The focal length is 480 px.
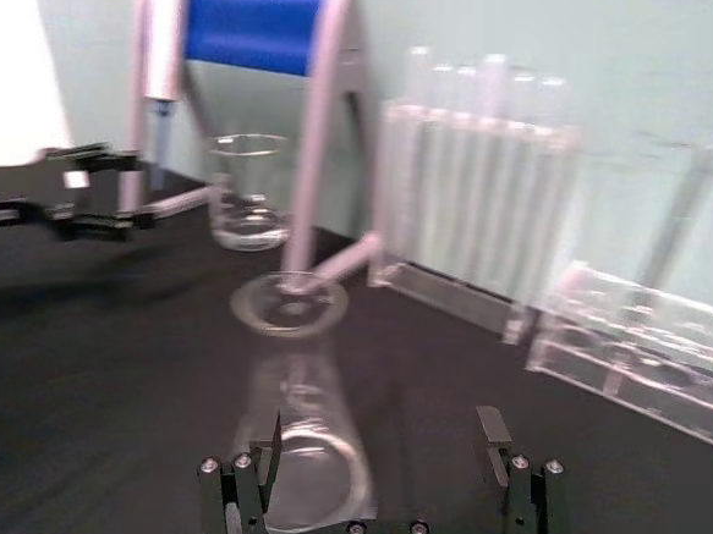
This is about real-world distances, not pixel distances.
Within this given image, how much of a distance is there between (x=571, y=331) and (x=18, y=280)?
539 millimetres

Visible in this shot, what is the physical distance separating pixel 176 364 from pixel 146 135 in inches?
12.04

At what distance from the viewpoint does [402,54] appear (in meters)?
0.468

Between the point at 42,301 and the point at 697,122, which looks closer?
the point at 697,122

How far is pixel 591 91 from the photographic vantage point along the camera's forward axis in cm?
37.9

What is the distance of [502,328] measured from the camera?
0.442 m

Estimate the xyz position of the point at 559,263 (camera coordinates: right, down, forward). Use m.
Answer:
(0.190, -0.003, 0.449)

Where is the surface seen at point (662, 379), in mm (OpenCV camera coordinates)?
(242, 89, 378)

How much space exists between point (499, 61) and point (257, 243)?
1.063ft

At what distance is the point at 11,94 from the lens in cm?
89.0

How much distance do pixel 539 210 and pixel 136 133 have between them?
0.450 meters

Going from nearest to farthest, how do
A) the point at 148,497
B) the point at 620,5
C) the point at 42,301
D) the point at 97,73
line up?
the point at 148,497 < the point at 620,5 < the point at 42,301 < the point at 97,73

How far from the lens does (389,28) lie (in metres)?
0.467

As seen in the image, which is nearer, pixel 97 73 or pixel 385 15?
pixel 385 15

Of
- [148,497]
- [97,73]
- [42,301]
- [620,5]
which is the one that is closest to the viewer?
[148,497]

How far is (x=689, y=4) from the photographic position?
323 millimetres

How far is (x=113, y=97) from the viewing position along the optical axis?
832mm

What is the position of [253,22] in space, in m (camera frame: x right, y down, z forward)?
(-0.095, -0.227, 0.444)

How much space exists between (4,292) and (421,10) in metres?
0.483

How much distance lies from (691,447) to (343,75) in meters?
0.387

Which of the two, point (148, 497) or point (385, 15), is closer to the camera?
point (148, 497)

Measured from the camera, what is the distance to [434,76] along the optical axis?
1.312 feet

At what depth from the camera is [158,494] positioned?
28.7 cm
